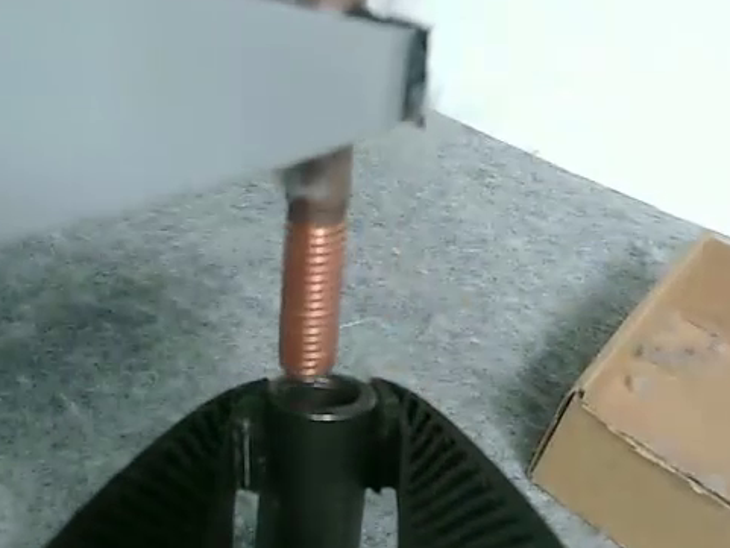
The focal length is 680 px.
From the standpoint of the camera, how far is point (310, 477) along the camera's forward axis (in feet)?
0.357

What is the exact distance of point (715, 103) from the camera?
1.370 feet

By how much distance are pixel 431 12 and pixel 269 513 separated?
1.487 feet

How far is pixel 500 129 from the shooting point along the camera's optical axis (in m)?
0.507

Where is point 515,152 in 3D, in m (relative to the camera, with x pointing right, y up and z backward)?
(0.108, 0.087, -0.493)

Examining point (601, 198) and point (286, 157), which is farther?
point (601, 198)

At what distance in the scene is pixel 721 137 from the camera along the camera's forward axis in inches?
16.69

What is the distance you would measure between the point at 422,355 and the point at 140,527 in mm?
228

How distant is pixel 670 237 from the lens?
43.1cm

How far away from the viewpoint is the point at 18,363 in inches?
10.36

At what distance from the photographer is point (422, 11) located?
503 mm

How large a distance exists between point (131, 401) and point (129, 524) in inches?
7.21

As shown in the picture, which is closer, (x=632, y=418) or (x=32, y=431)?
(x=32, y=431)

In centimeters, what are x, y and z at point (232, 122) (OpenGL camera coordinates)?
(-1.5, 1.7, -7.6)

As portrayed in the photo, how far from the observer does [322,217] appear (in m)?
0.104

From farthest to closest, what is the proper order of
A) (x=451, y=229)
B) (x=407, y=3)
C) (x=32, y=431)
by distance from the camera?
(x=407, y=3) → (x=451, y=229) → (x=32, y=431)

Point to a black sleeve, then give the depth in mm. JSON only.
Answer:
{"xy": [307, 516], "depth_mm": 111}
